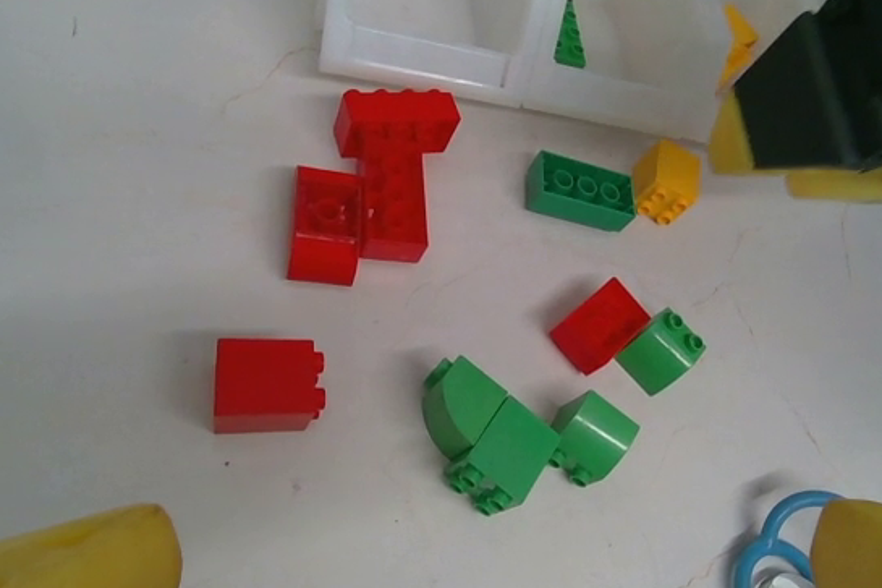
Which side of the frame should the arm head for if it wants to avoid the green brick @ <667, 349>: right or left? Left.
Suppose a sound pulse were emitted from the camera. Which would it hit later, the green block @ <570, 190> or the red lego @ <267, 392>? The green block.
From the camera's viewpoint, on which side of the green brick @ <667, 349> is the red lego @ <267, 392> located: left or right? Left.
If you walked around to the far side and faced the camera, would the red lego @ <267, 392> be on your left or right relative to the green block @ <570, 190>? Right.
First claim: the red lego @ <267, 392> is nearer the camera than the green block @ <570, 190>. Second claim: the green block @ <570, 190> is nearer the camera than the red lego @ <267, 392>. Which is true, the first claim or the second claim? The first claim.
